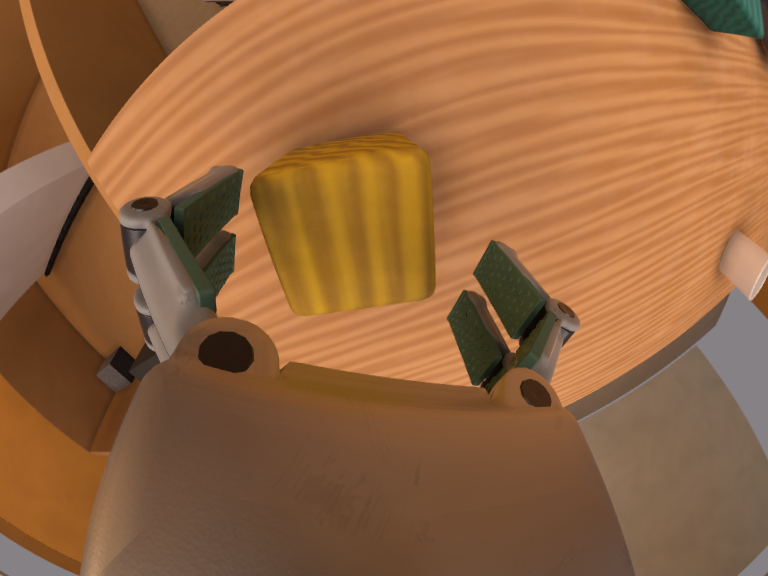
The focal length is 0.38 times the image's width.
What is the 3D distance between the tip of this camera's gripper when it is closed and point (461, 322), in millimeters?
60

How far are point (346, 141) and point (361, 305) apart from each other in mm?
92

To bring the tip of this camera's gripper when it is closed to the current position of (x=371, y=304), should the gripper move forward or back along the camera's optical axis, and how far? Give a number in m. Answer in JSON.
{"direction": "forward", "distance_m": 0.021}

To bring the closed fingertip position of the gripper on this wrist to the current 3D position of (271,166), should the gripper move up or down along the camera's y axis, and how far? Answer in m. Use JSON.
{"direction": "up", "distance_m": 0.041}

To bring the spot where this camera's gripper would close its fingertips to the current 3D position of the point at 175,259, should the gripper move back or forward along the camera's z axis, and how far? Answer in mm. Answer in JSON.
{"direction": "back", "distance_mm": 80}

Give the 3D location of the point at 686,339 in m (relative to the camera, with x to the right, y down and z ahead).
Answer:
(3.201, 0.545, 1.842)

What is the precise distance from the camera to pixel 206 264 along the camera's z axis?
0.094 metres

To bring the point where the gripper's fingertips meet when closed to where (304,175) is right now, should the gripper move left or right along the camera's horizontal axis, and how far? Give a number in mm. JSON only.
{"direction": "left", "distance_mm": 21}

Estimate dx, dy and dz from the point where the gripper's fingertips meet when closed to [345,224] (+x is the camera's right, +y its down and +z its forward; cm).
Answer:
(-0.5, -1.1, -0.7)

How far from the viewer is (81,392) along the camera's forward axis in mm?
1012

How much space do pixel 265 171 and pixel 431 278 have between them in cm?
9.3

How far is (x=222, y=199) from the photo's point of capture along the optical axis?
8.9 centimetres

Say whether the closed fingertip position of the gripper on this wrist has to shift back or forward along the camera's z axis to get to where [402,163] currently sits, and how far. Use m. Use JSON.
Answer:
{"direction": "back", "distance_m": 0.020}

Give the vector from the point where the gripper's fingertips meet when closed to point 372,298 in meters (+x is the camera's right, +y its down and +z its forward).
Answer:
(0.005, 0.021, 0.018)

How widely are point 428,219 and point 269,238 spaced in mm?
71

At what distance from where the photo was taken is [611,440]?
2.052m

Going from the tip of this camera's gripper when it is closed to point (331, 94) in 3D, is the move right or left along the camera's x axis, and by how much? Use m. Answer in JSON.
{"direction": "left", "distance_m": 0.022}

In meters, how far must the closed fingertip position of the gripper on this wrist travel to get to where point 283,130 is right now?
0.107

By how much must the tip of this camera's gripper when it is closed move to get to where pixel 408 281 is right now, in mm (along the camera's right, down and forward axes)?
(23, 12, 13)

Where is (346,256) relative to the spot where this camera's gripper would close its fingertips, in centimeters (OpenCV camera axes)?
(-0.6, 0.1, 0.3)
